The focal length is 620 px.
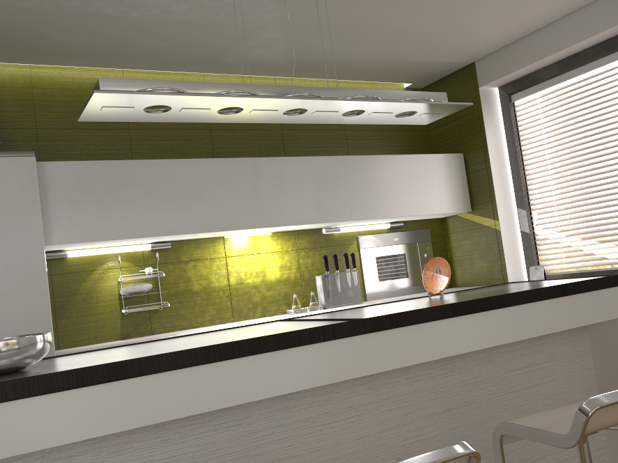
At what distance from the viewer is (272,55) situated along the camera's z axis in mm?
3750

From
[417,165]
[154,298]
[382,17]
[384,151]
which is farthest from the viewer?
[384,151]

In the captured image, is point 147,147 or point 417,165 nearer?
point 147,147

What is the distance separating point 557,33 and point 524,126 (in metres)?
8.98

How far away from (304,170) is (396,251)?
1.09 m

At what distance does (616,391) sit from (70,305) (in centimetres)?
273

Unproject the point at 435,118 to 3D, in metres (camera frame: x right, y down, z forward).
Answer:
(0.61, -0.55, 3.01)

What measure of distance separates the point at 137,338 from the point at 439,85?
9.56 feet

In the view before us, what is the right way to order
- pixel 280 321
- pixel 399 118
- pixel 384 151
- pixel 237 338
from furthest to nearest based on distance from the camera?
1. pixel 384 151
2. pixel 399 118
3. pixel 280 321
4. pixel 237 338

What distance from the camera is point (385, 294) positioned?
446cm

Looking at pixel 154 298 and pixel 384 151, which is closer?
pixel 154 298

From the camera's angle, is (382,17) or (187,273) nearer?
(382,17)

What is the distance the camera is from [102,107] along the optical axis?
2.15 meters

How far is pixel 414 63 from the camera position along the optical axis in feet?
14.0

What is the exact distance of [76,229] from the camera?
10.4 ft

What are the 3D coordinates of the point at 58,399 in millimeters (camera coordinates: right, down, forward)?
(-683, 459, 1659)

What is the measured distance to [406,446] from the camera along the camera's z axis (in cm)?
245

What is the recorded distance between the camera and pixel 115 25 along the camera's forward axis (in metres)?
3.05

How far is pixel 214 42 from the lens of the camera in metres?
3.43

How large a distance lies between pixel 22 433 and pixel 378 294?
3088 millimetres

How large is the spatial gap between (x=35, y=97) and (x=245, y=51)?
1225 millimetres

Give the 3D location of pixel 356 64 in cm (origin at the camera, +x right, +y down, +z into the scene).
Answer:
(31, -111, 413)

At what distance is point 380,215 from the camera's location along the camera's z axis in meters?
4.13
